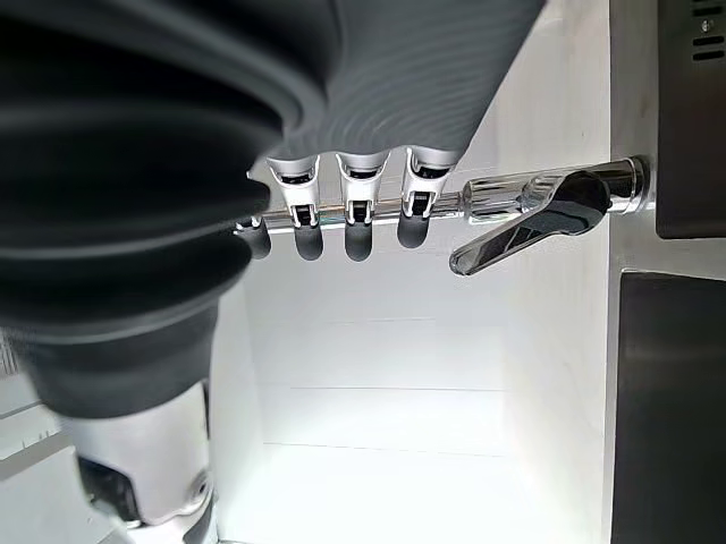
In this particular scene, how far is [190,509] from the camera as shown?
75 millimetres

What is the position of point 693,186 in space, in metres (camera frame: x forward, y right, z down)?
(0.251, 0.246, -0.073)

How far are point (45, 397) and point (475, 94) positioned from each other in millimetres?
101

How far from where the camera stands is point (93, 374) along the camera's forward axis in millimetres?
54

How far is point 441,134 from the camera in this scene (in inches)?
3.77

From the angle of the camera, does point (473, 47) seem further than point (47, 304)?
Yes

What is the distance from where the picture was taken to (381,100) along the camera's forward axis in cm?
8.0

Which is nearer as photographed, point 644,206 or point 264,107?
point 264,107

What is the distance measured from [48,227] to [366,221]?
135 millimetres

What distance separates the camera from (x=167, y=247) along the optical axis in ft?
0.178

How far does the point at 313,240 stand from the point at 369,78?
14.7 cm

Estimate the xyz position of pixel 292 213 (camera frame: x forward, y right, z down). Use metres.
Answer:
(0.198, -0.029, -0.042)

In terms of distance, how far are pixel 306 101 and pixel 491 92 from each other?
4.4 cm

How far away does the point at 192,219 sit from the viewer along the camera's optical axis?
0.179 feet

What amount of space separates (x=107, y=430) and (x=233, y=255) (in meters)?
0.036

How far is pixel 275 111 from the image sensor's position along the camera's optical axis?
2.55 inches

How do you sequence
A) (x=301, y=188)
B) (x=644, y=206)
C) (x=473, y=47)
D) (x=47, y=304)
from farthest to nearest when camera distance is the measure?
1. (x=644, y=206)
2. (x=301, y=188)
3. (x=473, y=47)
4. (x=47, y=304)

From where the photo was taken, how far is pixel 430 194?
0.159 meters

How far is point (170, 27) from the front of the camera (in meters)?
0.047

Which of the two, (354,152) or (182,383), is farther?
(354,152)

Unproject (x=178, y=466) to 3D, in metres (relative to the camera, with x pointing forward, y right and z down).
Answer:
(0.070, -0.032, 0.034)

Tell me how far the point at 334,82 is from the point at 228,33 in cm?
2.5

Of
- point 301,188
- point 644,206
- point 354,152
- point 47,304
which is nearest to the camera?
point 47,304
